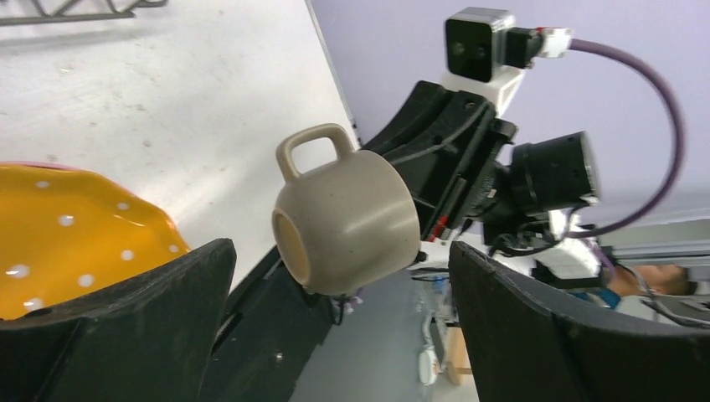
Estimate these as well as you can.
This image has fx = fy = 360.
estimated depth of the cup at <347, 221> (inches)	6.1
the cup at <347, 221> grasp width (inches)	2.7
